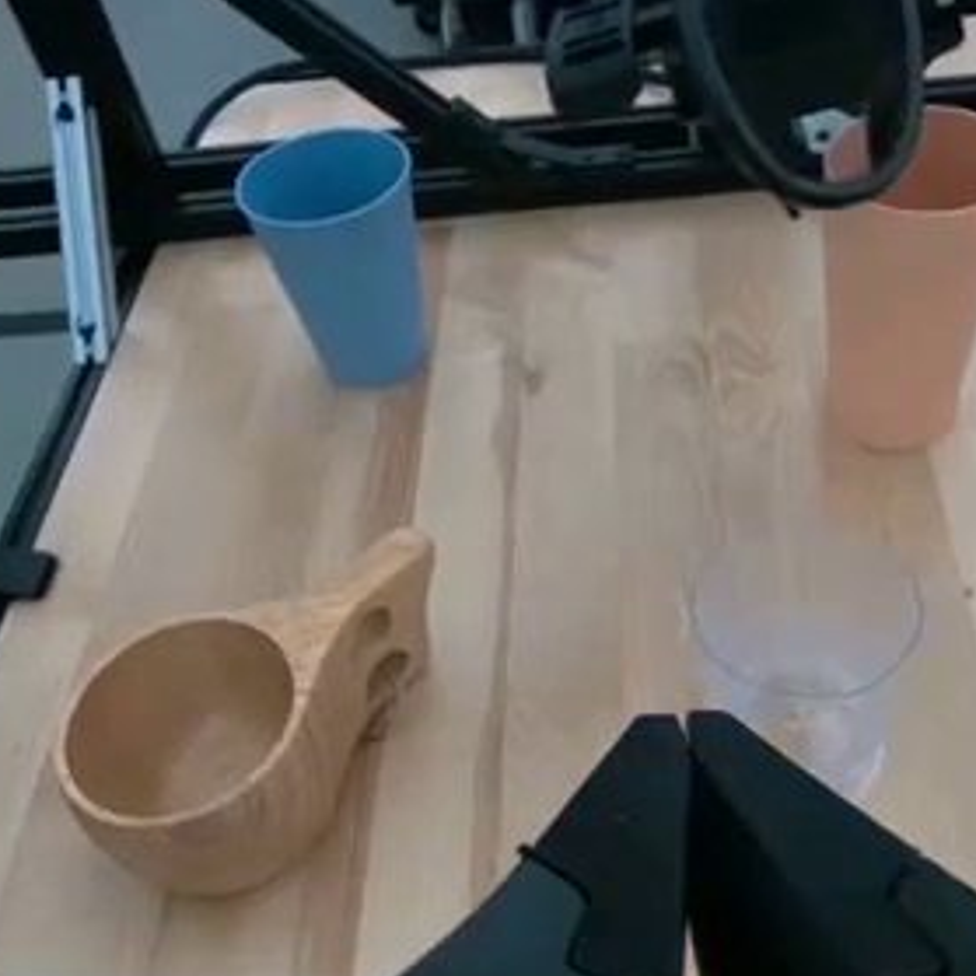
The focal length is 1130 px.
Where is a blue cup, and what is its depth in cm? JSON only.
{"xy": [341, 267], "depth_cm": 51.2}
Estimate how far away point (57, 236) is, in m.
0.682
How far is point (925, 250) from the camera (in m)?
0.419
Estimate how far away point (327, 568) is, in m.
0.502
